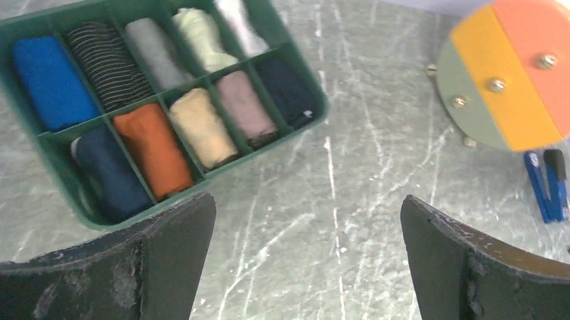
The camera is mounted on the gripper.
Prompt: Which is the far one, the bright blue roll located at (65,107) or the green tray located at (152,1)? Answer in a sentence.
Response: Of the bright blue roll located at (65,107) and the green tray located at (152,1), the one with the larger depth is the green tray.

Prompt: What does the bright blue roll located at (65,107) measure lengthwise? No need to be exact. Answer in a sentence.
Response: The overall length of the bright blue roll located at (65,107) works out to 0.10 m.

